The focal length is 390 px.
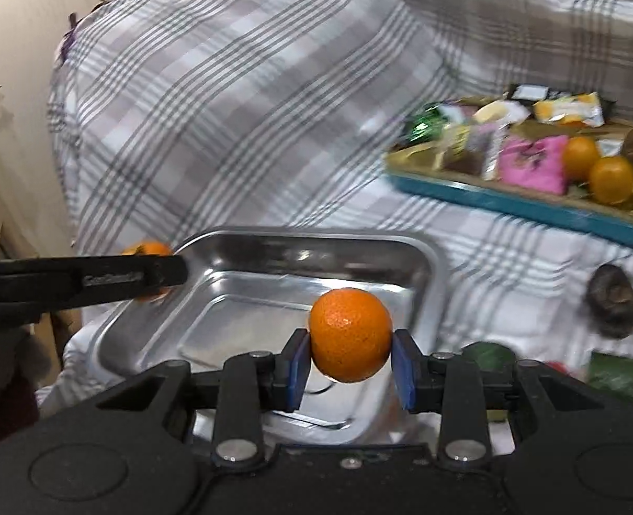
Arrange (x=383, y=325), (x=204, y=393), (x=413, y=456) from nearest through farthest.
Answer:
1. (x=413, y=456)
2. (x=204, y=393)
3. (x=383, y=325)

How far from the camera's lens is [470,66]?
0.451 metres

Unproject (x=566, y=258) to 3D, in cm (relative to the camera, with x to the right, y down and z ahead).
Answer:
(18.5, 0.2, 24.8)

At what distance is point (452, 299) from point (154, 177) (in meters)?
0.305

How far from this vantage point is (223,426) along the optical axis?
65 mm

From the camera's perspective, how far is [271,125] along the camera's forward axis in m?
0.399

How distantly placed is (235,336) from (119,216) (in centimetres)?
18.5

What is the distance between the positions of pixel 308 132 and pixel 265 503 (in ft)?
1.326

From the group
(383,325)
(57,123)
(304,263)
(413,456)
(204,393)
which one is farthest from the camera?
(57,123)

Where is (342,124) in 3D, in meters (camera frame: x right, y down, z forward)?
(0.028, -0.151, 0.426)

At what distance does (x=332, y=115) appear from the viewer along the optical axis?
1.376ft

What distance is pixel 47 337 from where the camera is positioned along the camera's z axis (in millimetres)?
1018

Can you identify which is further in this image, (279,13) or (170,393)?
(279,13)

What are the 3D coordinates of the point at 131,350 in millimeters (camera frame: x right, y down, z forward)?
(-157, 79, 296)

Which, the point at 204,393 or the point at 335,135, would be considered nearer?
the point at 204,393

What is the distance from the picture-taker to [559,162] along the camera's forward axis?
0.924 feet

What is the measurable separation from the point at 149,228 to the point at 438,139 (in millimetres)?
310

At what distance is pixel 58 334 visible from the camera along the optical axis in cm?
124.9

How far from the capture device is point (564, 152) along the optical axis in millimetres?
260

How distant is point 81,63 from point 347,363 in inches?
18.90

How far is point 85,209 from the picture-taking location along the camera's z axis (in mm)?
343

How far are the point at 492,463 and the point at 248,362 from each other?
0.198ft

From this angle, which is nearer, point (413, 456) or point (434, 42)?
point (413, 456)
